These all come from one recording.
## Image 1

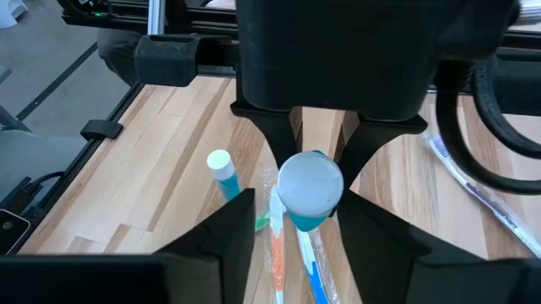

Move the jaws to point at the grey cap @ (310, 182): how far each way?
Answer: 0.3cm to the right; 1.3cm up
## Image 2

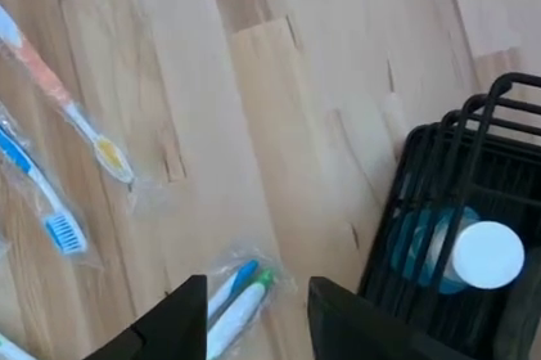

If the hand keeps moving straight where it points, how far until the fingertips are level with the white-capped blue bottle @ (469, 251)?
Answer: 3.1cm
